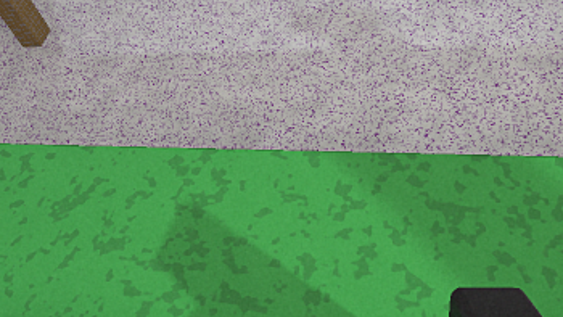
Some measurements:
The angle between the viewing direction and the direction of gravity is 38°.
